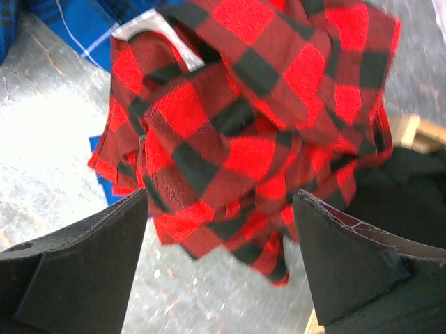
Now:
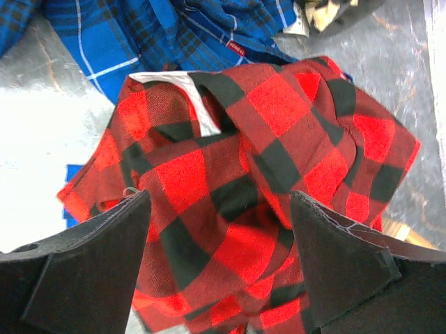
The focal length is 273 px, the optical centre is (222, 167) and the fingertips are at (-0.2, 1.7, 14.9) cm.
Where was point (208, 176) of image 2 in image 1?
[203, 104]
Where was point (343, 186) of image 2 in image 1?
[325, 78]
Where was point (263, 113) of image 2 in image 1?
[230, 26]
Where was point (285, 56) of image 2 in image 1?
out of view
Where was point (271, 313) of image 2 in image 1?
[289, 209]
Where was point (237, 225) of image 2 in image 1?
[238, 139]
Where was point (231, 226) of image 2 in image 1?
[233, 141]
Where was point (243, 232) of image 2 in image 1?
[245, 142]
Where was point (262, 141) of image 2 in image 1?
[235, 51]
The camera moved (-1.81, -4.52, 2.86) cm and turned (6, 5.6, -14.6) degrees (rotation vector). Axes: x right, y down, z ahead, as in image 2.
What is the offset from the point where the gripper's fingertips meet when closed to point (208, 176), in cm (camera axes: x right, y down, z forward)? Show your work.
In image 1: (203, 104)
Lens distortion: small
Without the rotation = (203, 104) rotated by (-6, -5.6, 14.6) degrees = (190, 127)
Parallax in y = 127 - 176 = -49 px
Pixels from centre = 127 - 167 = -40 px
Depth = (focal length * move down - pixels from centre * move ahead) / parallax = (273 * (-4.52) - (-40) * 2.86) / (-49) = (-1233.96 - (-114.4)) / (-49) = -1119.56 / (-49) = 22.8 cm
Right of the camera = (x - centre x) * depth / focal length = (208 - 222) * 22.8 / 273 = -1.2 cm
Down from the camera = (y - centre y) * depth / focal length = (176 - 167) * 22.8 / 273 = 0.8 cm
Offset = (right, down, depth) - fingertips = (-1.2, 0.8, 22.8) - (-0.2, 1.7, 14.9) = (-1.0, -0.9, 7.9) cm
Is that point where the fingertips would close? no
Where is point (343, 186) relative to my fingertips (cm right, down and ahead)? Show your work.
In image 1: (325, 78)
Lens distortion: small
Without the rotation = (325, 78) rotated by (-6, -5.6, 14.6) degrees = (308, 134)
Parallax in y = 134 - 186 = -52 px
Pixels from centre = 134 - 167 = -33 px
Depth = (focal length * move down - pixels from centre * move ahead) / parallax = (273 * (-4.52) - (-33) * 2.86) / (-52) = (-1233.96 - (-94.38)) / (-52) = -1139.58 / (-52) = 21.9 cm
Right of the camera = (x - centre x) * depth / focal length = (343 - 222) * 21.9 / 273 = 9.7 cm
Down from the camera = (y - centre y) * depth / focal length = (186 - 167) * 21.9 / 273 = 1.5 cm
Offset = (right, down, depth) - fingertips = (9.7, 1.5, 21.9) - (-0.2, 1.7, 14.9) = (9.9, -0.2, 7.0) cm
Is that point where the fingertips would close? no
